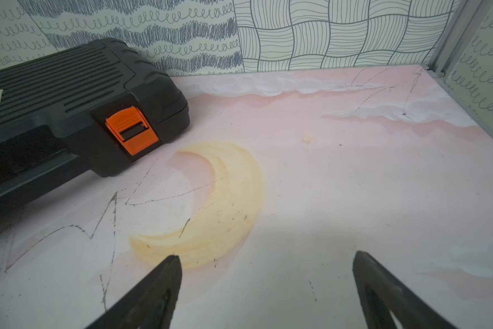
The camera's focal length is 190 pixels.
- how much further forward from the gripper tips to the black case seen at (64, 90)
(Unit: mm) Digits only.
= 169
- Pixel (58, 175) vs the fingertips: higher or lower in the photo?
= higher
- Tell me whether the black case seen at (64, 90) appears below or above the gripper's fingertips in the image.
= above
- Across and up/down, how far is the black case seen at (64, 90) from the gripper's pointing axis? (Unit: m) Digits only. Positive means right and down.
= (-0.243, -0.054)
